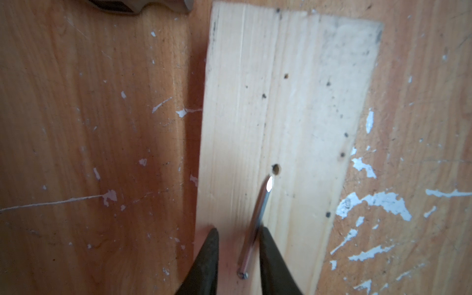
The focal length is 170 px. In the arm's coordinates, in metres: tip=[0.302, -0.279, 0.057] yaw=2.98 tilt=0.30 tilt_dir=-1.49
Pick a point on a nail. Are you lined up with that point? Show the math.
Nail: at (255, 224)
Going straight down, the gripper lands at: (239, 233)
Gap right in the picture ≈ 0.009 m
Gap up in the picture ≈ 0.007 m
Picture right, in the arm's axes = (cos(yaw), sin(yaw)) = (cos(2.98), sin(2.98)) = (-0.987, 0.161)
Picture up, in the arm's axes = (-sin(yaw), cos(yaw)) = (-0.161, -0.987)
Move = gap right × picture right + gap up × picture up = 0.009 × (-0.987, 0.161) + 0.007 × (-0.161, -0.987) = (-0.010, -0.005) m
New position = tip + move = (0.302, -0.279) + (-0.010, -0.005) = (0.292, -0.284) m
Distance to move = √((-0.010)² + (-0.005)²) = 0.011 m
Lined up (within 0.02 m)? 0.011 < 0.02, so yes
